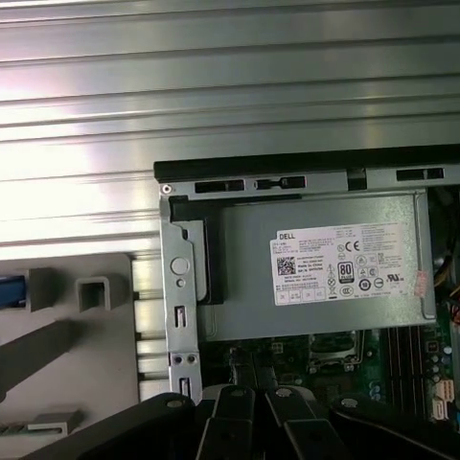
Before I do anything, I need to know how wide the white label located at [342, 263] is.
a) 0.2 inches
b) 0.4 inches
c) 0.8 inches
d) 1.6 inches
d)

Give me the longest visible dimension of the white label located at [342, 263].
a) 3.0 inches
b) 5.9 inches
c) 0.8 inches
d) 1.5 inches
a)

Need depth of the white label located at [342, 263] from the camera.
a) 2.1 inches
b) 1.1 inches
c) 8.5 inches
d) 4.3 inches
c)

